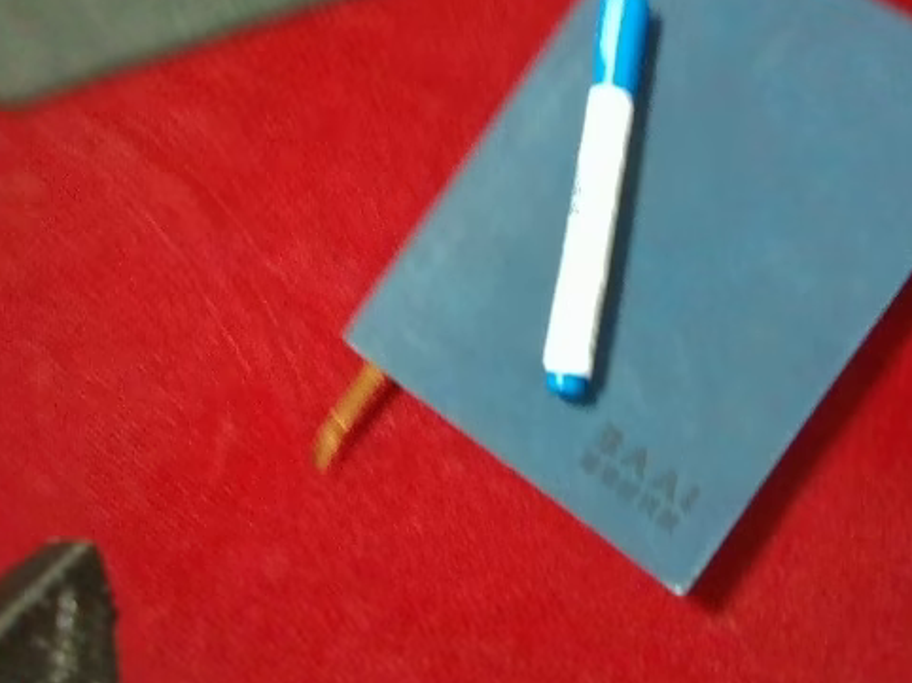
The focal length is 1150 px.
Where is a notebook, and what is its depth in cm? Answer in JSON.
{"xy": [818, 133], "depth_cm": 41.8}
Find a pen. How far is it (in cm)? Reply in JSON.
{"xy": [570, 350], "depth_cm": 40.4}
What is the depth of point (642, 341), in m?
0.416
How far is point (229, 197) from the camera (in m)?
0.467
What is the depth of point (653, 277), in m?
0.419
